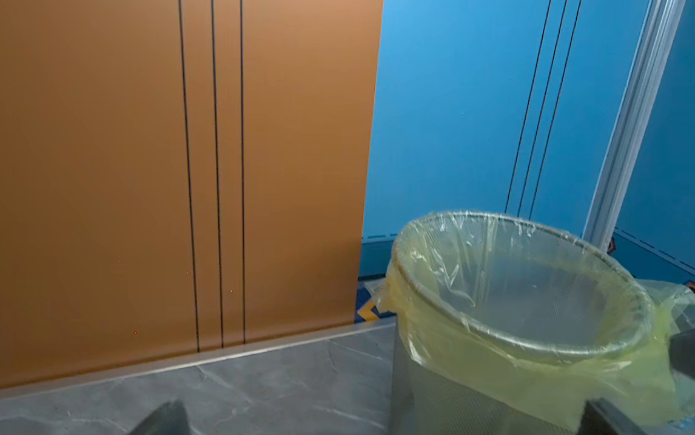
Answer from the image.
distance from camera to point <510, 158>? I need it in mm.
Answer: 774 millimeters.
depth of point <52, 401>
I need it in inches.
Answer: 23.8 inches.
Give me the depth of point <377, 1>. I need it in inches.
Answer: 22.8 inches.
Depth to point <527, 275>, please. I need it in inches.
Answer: 21.1 inches.
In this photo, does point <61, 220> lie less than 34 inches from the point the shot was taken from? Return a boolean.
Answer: True
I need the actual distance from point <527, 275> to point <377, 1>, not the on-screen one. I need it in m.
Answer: 0.424 meters.
